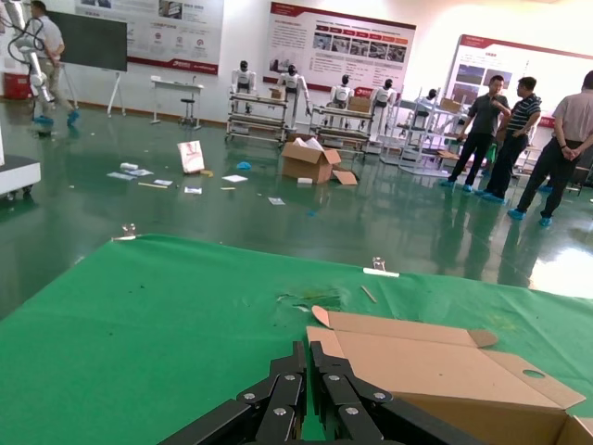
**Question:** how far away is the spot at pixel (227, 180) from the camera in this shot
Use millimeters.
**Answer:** 3631 mm.

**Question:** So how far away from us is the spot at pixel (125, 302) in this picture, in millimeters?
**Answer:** 574 mm.

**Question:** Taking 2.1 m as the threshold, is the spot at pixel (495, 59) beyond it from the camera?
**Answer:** Yes.

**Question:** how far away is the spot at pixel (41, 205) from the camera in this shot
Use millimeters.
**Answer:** 2360 mm.

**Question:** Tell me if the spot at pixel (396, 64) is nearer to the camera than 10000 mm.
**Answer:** Yes.

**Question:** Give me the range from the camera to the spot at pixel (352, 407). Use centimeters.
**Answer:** 10.7 cm.

